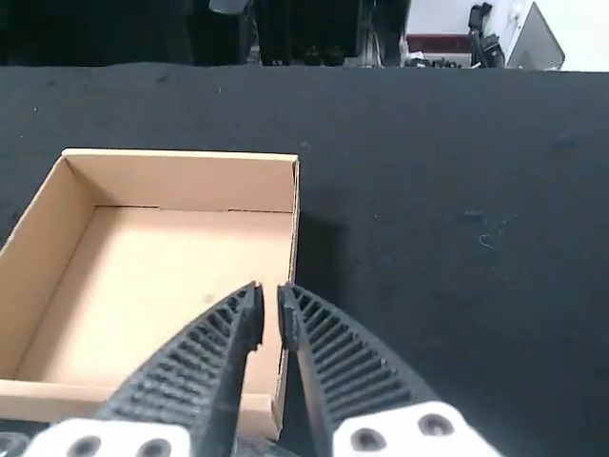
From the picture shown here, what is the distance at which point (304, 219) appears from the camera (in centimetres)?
28.4

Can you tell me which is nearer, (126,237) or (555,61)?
(126,237)

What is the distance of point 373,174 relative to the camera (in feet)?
1.000

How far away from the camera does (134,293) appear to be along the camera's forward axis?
0.258 meters

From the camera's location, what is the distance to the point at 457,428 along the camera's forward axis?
7.7 cm

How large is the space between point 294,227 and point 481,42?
4.651ft

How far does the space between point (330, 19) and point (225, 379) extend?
1393mm

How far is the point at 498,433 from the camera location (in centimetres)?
20.4

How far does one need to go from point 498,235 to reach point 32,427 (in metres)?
0.268

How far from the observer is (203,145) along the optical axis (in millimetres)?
332

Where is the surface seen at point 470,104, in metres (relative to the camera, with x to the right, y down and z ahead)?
(0.137, -0.094, 0.344)

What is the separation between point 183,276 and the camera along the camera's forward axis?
0.263m

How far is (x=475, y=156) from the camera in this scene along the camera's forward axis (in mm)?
310

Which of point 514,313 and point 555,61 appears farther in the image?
point 555,61

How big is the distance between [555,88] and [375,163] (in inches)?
6.72

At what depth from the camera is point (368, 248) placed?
0.268 metres

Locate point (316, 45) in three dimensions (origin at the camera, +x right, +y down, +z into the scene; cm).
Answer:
(5.8, -56.4, 137.9)

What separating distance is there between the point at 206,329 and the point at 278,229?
173 millimetres

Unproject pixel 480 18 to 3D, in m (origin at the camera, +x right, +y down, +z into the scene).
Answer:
(0.582, -0.652, 1.388)

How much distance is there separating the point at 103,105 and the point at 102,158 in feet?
0.447

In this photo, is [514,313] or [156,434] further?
[514,313]

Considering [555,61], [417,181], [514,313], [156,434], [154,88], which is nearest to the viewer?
[156,434]

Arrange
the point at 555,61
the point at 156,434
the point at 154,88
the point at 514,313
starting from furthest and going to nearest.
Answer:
the point at 555,61
the point at 154,88
the point at 514,313
the point at 156,434
